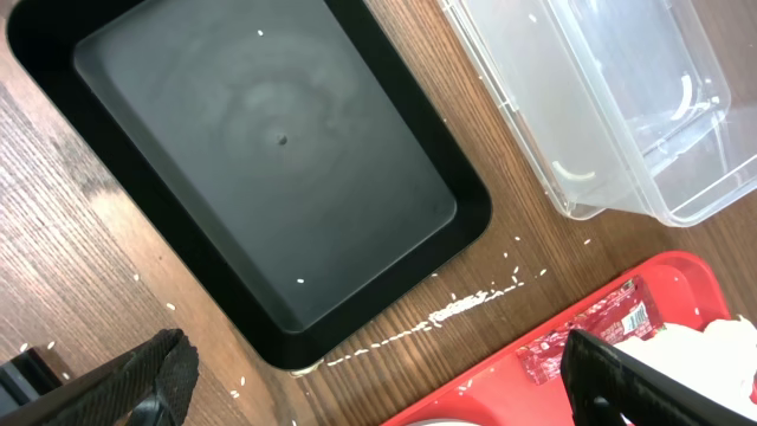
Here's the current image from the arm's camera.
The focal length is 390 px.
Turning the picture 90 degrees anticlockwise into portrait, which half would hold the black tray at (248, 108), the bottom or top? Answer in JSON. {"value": "bottom"}
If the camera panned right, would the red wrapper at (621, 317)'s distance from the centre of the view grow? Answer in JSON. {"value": "no"}
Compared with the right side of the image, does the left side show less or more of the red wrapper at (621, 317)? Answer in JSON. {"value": "less"}
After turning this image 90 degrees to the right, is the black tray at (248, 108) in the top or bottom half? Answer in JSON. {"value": "top"}
